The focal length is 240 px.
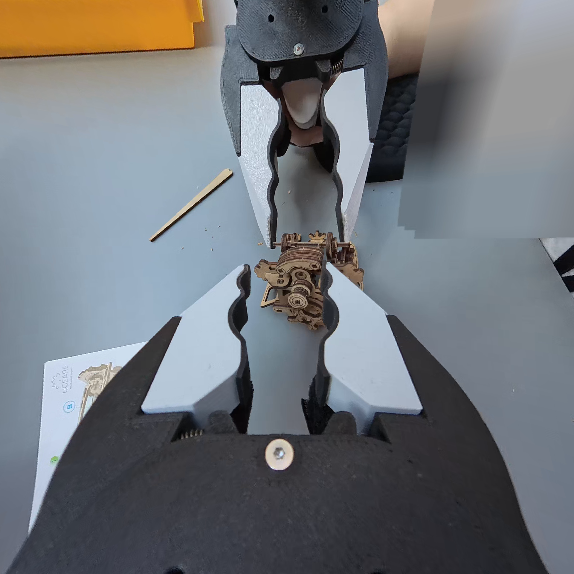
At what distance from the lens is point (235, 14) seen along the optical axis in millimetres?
325

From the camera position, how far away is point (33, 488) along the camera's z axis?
16.1 centimetres

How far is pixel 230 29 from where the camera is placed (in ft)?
0.47

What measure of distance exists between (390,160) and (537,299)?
0.18 meters

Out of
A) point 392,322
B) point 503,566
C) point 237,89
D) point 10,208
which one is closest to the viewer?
point 503,566

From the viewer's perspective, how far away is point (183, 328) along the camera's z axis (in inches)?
3.45

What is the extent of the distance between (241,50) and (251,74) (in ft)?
0.05

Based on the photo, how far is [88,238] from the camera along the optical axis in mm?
218

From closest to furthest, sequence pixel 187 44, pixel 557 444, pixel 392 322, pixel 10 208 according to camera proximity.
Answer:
pixel 392 322 → pixel 557 444 → pixel 10 208 → pixel 187 44

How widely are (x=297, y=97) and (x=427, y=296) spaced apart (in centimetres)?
19.0

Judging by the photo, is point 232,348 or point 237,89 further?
point 237,89

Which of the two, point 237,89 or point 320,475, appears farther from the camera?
point 237,89

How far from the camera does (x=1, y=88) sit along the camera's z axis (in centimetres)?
26.7

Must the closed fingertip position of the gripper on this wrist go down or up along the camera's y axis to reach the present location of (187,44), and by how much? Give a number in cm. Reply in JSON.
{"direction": "up", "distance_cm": 28.2}

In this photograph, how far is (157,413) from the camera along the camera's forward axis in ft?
0.20

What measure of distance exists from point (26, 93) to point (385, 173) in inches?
15.81

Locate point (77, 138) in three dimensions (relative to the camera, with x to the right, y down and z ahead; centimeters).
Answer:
(-21.8, -15.4, 25.1)

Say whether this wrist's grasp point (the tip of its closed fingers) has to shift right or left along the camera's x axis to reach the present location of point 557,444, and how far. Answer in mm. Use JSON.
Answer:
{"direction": "right", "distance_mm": 205}

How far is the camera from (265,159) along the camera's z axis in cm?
15.6

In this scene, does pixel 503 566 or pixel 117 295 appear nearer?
pixel 503 566

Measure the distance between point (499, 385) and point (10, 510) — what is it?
1.178ft

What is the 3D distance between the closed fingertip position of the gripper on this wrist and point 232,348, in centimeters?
8.3

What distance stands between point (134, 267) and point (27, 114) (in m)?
0.23

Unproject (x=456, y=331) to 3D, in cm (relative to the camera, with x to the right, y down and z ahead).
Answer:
(14.4, 3.8, 20.6)

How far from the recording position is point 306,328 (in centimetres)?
20.1

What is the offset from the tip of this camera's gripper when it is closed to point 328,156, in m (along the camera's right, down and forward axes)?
(0.043, -0.118, 0.092)

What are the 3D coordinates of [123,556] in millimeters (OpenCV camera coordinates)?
(-26, 43, 38)
